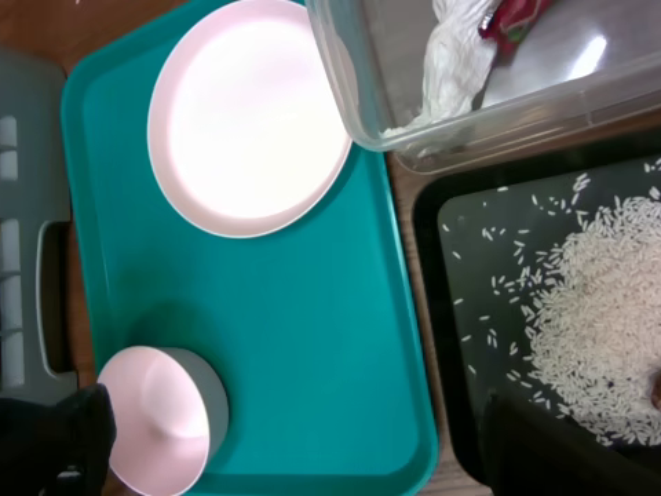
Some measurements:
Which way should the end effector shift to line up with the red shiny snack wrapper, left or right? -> Right
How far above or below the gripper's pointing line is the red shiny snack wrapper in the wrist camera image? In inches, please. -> Up: 3.1 inches
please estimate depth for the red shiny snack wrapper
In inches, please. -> 10.5 inches
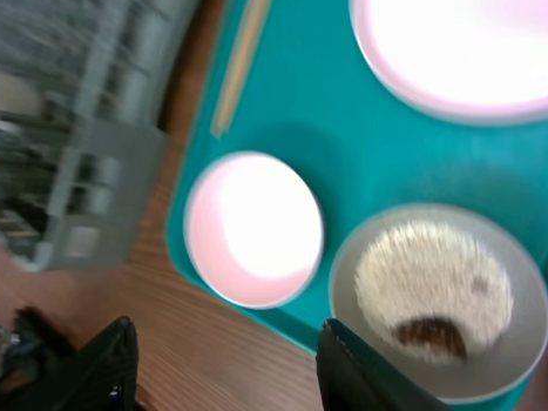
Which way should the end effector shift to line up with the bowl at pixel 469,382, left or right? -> Right
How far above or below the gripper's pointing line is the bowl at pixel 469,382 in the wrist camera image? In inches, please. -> Down: 5.1 inches
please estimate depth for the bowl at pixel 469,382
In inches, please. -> 9.1 inches
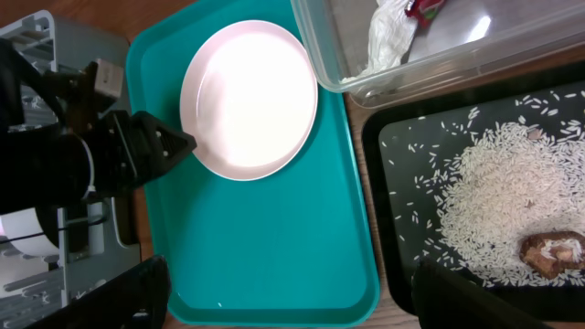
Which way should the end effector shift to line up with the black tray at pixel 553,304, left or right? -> Right
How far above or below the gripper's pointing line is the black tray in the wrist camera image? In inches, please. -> Down: 5.5 inches
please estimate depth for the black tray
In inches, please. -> 9.7 inches
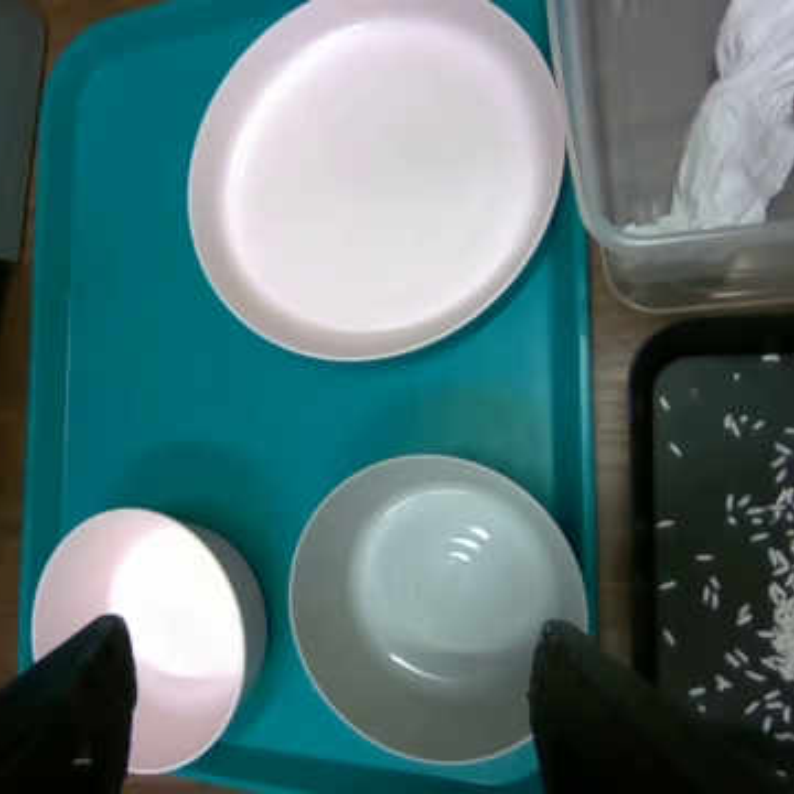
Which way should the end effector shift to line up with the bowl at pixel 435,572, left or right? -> Right
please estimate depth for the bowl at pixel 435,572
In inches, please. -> 12.7 inches
